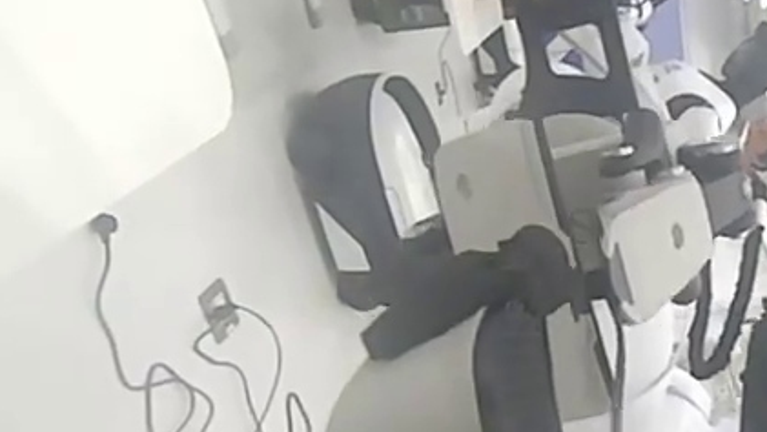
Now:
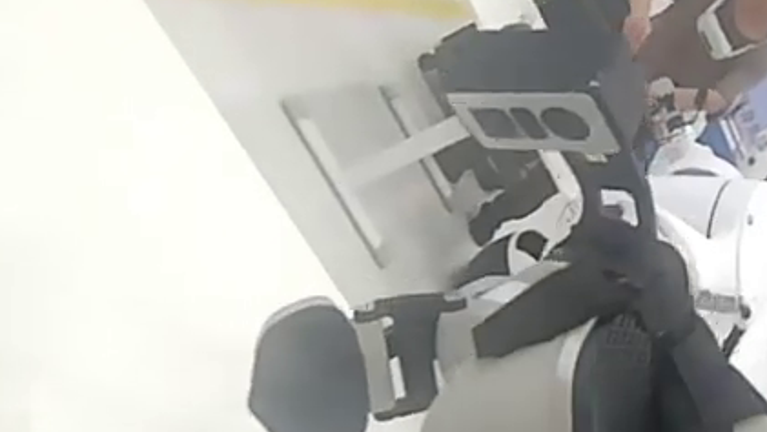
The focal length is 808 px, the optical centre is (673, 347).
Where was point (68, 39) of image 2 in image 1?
out of view
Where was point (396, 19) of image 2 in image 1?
out of view
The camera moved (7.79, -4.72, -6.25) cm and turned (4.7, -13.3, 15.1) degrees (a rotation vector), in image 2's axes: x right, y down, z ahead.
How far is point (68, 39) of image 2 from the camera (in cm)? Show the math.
Match in image 1: out of view, so can't triangulate
Depth by eye ≈ 56.8 cm
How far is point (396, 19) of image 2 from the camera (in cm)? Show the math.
Match in image 1: out of view, so can't triangulate
Depth by eye ≈ 302.3 cm
